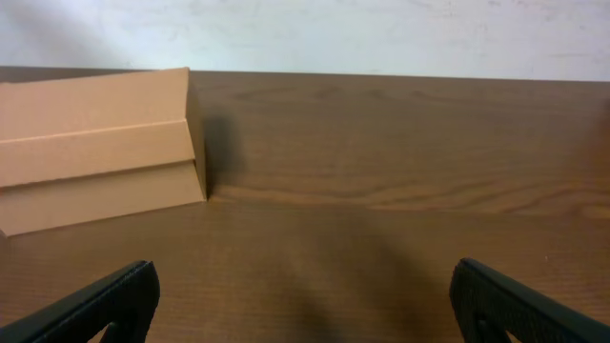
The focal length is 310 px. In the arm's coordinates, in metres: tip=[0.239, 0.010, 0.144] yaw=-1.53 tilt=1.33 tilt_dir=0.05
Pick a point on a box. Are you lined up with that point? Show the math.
Box: at (102, 158)
Spot straight below the gripper: below the picture
Offset right in the picture: about -0.177 m
Offset up in the picture: about 0.160 m
Picture right, in the arm's axes = (cos(yaw), sin(yaw)) = (cos(-1.53), sin(-1.53)) = (0.041, -0.999)
Picture up, in the arm's axes = (-sin(yaw), cos(yaw)) = (0.999, 0.041)
Move = offset right * picture right + offset up * picture up = -0.177 * (0.041, -0.999) + 0.160 * (0.999, 0.041) = (0.153, 0.183) m
Goal = tip + move = (0.239, 0.010) + (0.153, 0.183) = (0.392, 0.193) m
Length of the move = sqrt(0.153^2 + 0.183^2) = 0.239 m
Lined up (within 0.02 m)? 0.239 >= 0.02, so no
